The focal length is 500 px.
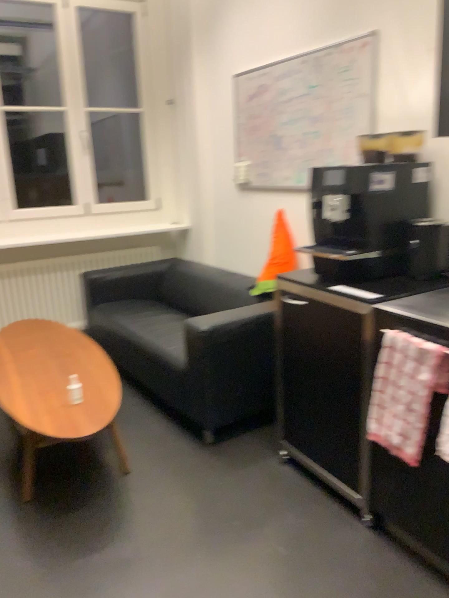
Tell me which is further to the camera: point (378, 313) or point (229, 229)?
point (229, 229)

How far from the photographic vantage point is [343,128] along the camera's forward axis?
2.46m

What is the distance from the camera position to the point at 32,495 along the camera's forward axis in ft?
7.15

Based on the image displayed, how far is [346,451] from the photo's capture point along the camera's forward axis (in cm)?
196

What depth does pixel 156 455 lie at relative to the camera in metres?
2.46

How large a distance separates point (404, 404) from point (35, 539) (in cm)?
147

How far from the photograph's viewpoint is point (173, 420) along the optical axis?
279 cm

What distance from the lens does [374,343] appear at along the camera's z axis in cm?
170

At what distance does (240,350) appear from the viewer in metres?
2.34

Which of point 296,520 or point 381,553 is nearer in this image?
point 381,553

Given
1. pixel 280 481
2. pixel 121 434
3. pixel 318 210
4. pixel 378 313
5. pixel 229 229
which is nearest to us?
pixel 378 313

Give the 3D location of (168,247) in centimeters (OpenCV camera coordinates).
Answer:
(-46, -37, 418)

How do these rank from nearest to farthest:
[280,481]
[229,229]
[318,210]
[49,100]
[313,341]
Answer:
[318,210], [313,341], [280,481], [229,229], [49,100]

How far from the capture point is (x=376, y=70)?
7.40 feet

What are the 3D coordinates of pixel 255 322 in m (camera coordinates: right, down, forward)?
(0.14, 0.14, 2.30)

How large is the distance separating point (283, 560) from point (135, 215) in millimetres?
3069

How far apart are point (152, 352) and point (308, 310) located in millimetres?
942

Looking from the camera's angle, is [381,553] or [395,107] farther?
[395,107]

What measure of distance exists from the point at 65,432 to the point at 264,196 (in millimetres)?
1971

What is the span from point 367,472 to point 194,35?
2.99 metres

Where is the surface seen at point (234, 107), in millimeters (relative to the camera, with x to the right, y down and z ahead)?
(67, -1192, 3229)

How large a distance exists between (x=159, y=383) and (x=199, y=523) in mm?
1052

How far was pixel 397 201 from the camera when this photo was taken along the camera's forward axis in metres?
2.04
